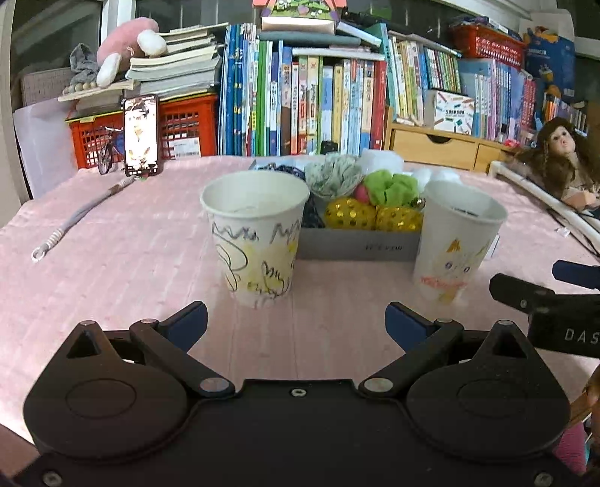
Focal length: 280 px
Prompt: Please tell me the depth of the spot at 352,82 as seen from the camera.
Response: 54.1 cm

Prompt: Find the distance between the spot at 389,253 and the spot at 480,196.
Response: 10.5 cm

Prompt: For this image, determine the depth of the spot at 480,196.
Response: 21.3 cm

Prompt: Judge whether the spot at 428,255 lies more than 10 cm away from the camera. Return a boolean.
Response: true

